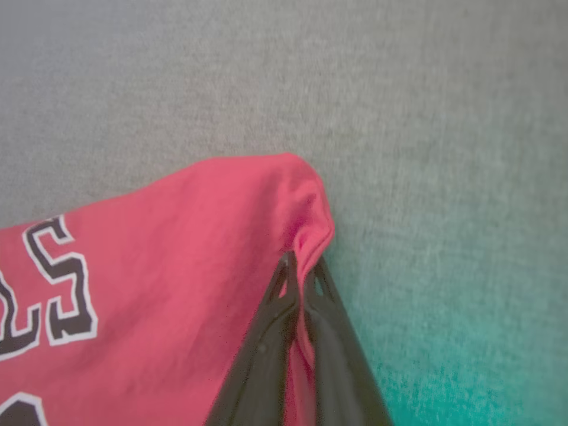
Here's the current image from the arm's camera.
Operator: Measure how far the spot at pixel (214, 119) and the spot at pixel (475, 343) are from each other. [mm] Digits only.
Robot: 139
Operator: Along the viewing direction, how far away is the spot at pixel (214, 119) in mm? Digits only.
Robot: 144
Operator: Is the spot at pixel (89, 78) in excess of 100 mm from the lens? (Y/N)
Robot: Y
